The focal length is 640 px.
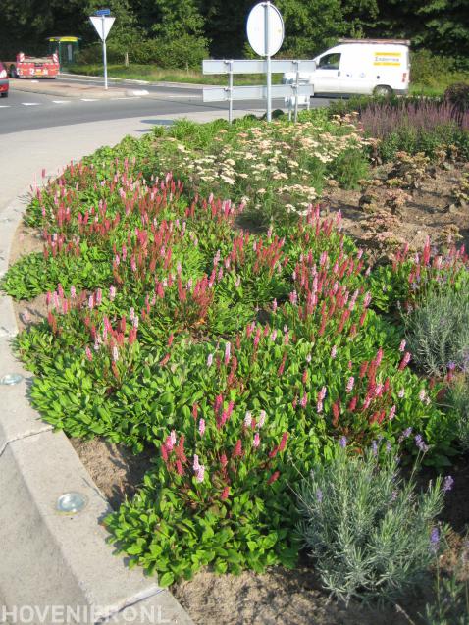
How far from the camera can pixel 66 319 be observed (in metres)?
4.25

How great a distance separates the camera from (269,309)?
4855 millimetres

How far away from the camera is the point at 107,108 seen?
20.2 m

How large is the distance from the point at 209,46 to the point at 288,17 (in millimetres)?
8242

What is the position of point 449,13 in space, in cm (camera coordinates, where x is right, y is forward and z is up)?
(1375, 4109, 1910)

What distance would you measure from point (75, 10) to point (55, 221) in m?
56.6

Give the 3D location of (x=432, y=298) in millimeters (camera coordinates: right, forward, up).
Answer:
(1297, 4223, 90)

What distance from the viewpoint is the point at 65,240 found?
6062 mm

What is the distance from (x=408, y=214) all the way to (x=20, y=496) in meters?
5.70

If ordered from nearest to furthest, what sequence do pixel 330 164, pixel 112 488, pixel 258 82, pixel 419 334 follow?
pixel 112 488 → pixel 419 334 → pixel 330 164 → pixel 258 82

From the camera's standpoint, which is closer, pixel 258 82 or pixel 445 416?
pixel 445 416

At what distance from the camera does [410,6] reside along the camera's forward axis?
4256cm

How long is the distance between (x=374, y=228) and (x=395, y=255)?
63 cm

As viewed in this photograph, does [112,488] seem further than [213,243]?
No

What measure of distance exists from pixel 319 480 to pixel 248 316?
6.76ft

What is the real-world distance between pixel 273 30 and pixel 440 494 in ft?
33.9

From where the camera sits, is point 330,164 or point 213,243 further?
point 330,164

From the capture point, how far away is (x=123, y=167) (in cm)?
833

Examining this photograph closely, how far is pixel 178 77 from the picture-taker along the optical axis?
123ft

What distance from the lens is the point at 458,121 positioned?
10.7m

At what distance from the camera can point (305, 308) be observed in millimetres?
4250

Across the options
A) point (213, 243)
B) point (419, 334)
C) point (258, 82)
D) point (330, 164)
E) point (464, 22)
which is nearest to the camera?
point (419, 334)

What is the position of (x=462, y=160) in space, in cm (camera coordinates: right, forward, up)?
(341, 961, 227)
